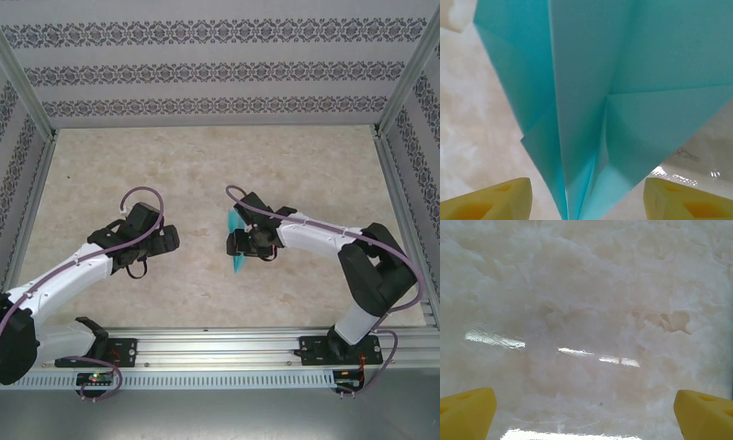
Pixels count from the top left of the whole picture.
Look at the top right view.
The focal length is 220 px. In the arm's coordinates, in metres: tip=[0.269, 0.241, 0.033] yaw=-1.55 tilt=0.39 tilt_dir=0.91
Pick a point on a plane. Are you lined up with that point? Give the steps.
Plane: pixel (619, 82)
Spot straight below the gripper: (594, 177)
Error right in the picture ≈ 0.010 m
Error up in the picture ≈ 0.045 m
Picture right, in the arm's axes = (cos(yaw), sin(yaw)) = (cos(-1.55), sin(-1.55)) = (0.021, -1.000)
Picture up, in the arm's axes = (-sin(yaw), cos(yaw)) = (1.000, 0.021)
Move = error right * picture right + error up * picture up = 0.010 * (0.021, -1.000) + 0.045 * (1.000, 0.021) = (0.045, -0.009) m
Target = tip + move = (0.269, 0.241) + (0.045, -0.009) = (0.314, 0.232) m
Distance to move = sqrt(0.045^2 + (-0.009)^2) = 0.046 m
Lined up (within 0.02 m)? 0.046 >= 0.02, so no
